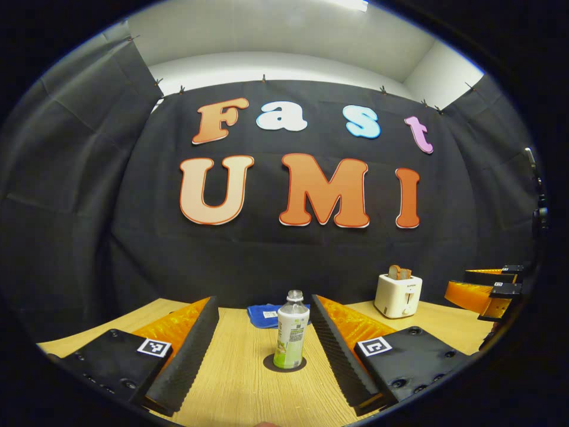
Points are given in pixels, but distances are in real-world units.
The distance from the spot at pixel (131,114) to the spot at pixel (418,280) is 149cm.
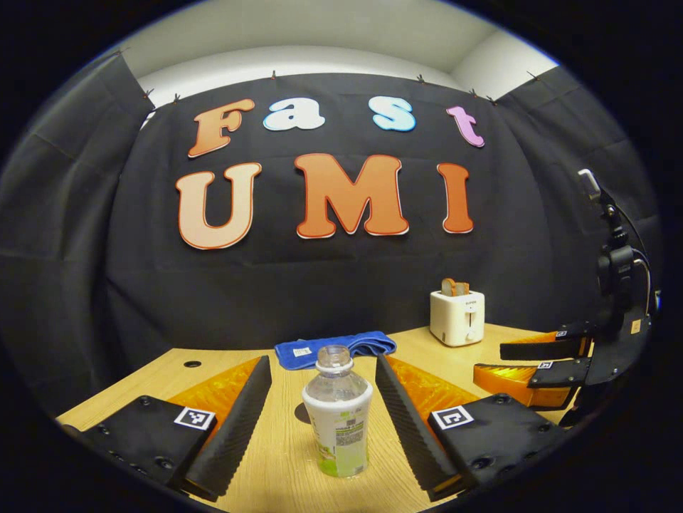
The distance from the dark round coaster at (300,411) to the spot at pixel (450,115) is 130cm.
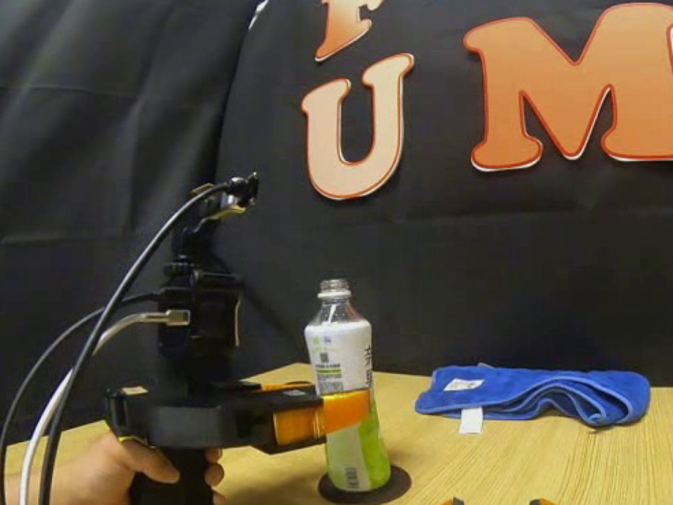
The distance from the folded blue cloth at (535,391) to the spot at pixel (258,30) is 140cm.
